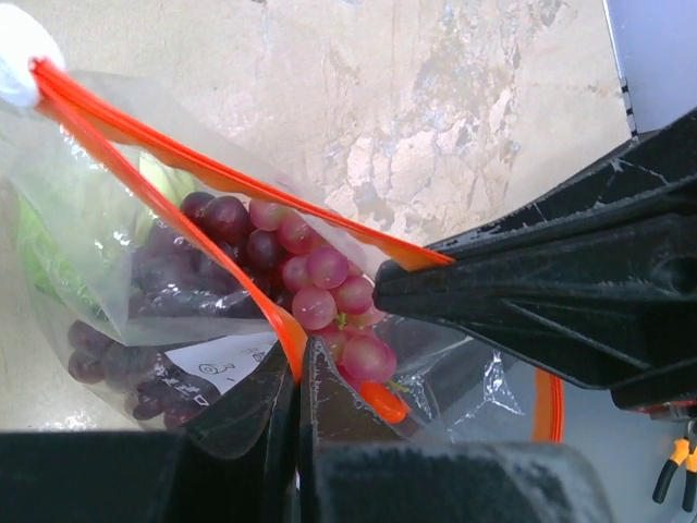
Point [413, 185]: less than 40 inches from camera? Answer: Yes
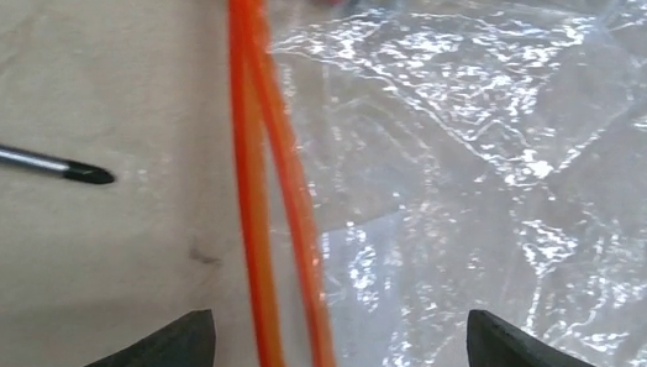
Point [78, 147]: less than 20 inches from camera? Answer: Yes
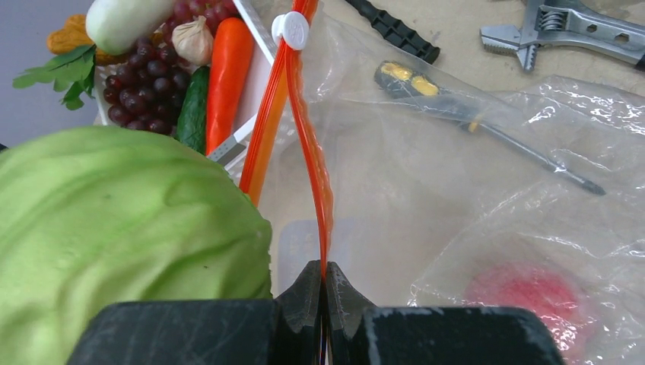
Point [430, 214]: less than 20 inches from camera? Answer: Yes
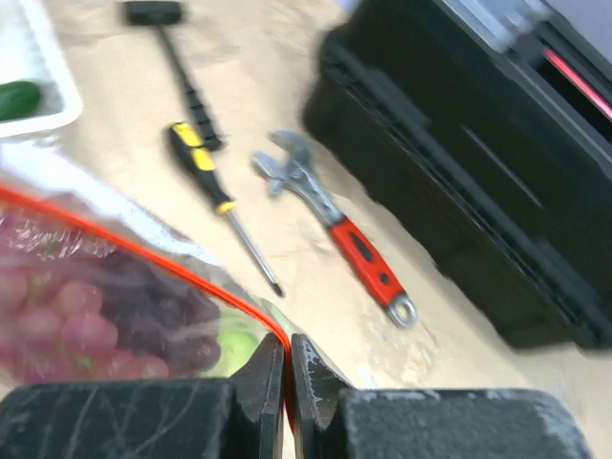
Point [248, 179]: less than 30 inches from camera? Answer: Yes
